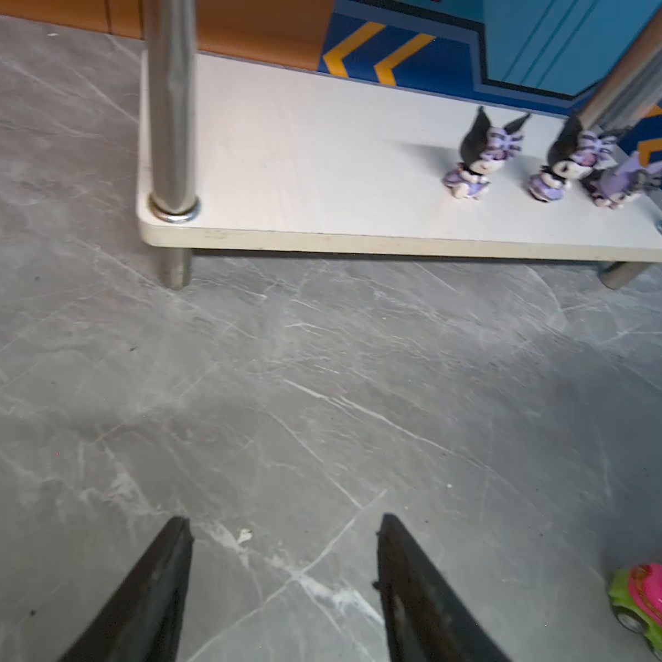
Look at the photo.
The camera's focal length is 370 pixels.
Splitting the photo down the middle, which half would be safe to throw away if the purple figurine at (491, 145) is needed, right or left?
=> Left.
If the gripper pulled the black-purple figurine at (579, 153) sideways toward itself, which way would the black-purple figurine at (579, 153) slide, right or left, from the camera's view?
=> Left.
I want a half-size crop that includes the black-purple figurine at (579, 153). Which half do I discard, right or left?
=> Left.
If you push the purple figurine at (491, 145) sideways from its right side, as seen from the camera, does it move away from the gripper or toward the gripper?
=> Toward the gripper.
